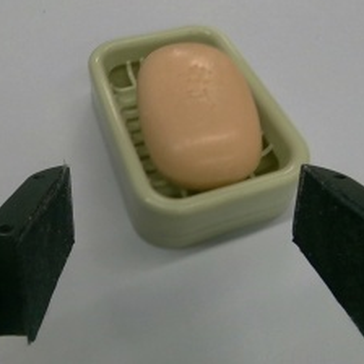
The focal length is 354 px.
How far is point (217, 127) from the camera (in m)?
0.155
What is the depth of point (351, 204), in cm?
7.7
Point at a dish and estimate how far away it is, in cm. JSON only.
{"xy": [192, 213], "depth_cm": 14.7}
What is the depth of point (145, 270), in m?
0.162
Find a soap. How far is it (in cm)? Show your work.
Pixel: (197, 114)
Edges: (142, 125), (256, 106)
Size in the image = √((256 - 142)² + (125 - 106)²) = 116 px
Real size ≈ 5.4 cm
Depth = focal length × real size / size in the image = 354 × 5.4 / 116 = 16.5 cm
